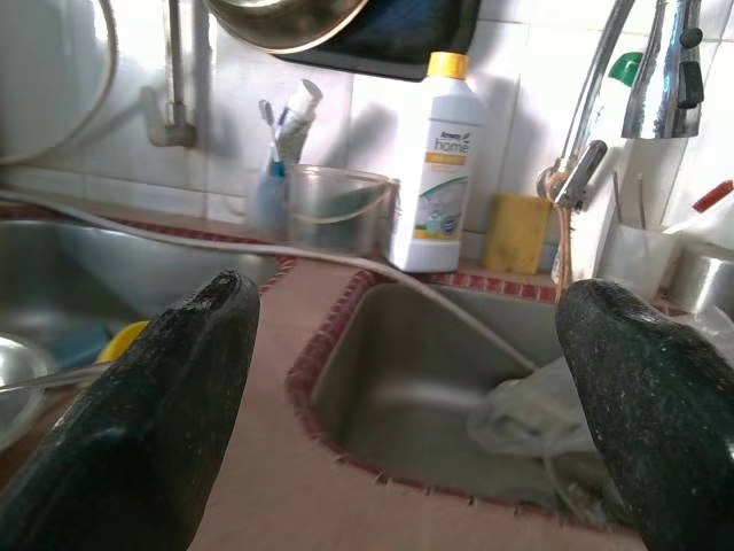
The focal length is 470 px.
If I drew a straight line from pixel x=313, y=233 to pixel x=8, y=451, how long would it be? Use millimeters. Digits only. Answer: 329
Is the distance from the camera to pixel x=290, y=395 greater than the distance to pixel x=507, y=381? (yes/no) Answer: No
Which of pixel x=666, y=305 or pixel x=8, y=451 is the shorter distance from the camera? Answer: pixel x=8, y=451
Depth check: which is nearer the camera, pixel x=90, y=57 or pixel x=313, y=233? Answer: pixel x=313, y=233
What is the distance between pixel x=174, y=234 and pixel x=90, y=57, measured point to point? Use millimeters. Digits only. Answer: 273
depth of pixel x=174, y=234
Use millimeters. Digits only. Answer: 570
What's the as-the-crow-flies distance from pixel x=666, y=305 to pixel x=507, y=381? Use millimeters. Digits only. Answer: 193
